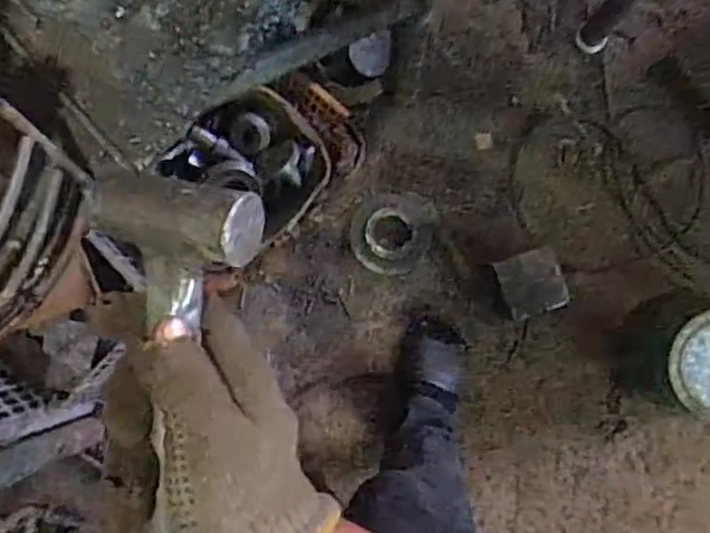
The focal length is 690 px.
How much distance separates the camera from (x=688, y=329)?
3.312 ft

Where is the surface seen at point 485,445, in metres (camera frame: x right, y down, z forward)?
(0.221, 0.306, 1.186)

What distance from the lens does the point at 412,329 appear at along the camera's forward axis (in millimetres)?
1190

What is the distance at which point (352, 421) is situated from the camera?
3.926 ft

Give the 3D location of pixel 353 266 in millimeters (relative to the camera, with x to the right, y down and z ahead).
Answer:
(-4, 1, 1199)

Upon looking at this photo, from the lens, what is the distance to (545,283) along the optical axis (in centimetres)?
109.0

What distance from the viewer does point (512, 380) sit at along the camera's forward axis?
1.177m

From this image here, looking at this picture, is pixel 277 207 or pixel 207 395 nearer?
pixel 207 395

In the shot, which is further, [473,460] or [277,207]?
[473,460]

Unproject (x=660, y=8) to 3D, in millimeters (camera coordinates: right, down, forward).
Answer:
(484, -409, 1127)

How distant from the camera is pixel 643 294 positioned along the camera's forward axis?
1.126 meters

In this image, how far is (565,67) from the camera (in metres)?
1.188

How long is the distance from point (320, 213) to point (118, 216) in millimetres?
906

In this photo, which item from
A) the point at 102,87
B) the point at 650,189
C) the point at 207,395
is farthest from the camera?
the point at 650,189

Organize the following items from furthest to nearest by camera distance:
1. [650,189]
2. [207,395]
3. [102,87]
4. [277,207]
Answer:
[650,189] → [277,207] → [102,87] → [207,395]

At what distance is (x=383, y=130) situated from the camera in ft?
3.852

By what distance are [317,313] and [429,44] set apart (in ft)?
1.622

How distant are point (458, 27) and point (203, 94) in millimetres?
952

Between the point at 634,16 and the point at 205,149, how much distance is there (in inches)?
28.55

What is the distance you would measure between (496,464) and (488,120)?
23.20 inches

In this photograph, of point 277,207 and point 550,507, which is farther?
point 550,507

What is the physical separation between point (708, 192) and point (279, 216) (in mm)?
688

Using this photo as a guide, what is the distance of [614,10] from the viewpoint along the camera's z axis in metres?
1.168
